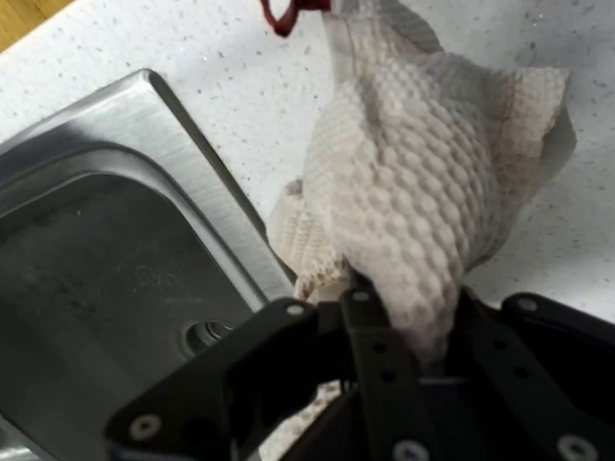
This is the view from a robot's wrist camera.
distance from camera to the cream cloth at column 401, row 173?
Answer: 126 mm
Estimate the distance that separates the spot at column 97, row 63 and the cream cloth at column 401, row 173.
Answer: 199 mm
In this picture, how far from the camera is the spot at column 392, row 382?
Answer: 86 mm
